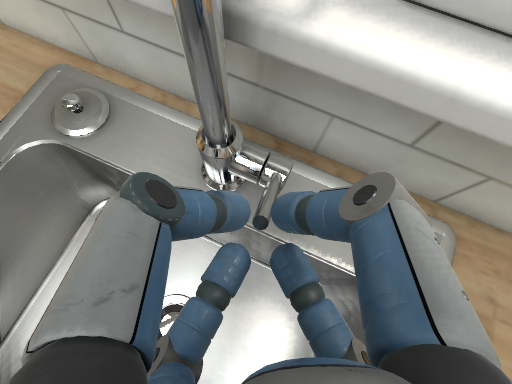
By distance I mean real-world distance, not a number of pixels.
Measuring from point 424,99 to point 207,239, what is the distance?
0.38 meters

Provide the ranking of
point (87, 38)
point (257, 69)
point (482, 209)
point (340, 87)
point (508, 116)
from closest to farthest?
point (508, 116) < point (340, 87) < point (257, 69) < point (482, 209) < point (87, 38)

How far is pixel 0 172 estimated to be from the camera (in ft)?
0.99

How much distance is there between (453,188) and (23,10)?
518 millimetres

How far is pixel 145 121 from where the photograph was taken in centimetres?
32.5

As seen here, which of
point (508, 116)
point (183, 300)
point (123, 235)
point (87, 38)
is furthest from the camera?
point (183, 300)

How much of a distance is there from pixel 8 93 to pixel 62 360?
428mm

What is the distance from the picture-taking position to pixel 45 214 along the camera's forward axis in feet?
1.24

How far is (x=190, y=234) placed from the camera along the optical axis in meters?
0.10

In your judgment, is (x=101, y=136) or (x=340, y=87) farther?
(x=101, y=136)

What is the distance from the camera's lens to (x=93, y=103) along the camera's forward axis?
32.1 centimetres

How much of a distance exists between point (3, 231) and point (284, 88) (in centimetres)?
37.9

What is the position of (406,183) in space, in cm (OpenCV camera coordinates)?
(16.8, -0.9, 29.8)

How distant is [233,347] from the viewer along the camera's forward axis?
40.5 cm

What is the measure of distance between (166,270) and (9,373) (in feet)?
1.68

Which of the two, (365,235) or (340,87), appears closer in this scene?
(365,235)

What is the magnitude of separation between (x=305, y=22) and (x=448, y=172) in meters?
0.21

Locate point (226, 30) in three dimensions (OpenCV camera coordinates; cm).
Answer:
(-1.7, -9.4, 15.5)

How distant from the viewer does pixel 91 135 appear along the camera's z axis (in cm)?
31.6

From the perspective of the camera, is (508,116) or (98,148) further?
(98,148)

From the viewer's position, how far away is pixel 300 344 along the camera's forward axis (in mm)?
410

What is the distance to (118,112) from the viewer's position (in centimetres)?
32.8

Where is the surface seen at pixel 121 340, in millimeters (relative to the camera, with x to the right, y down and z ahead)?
(-25, 27, 49)
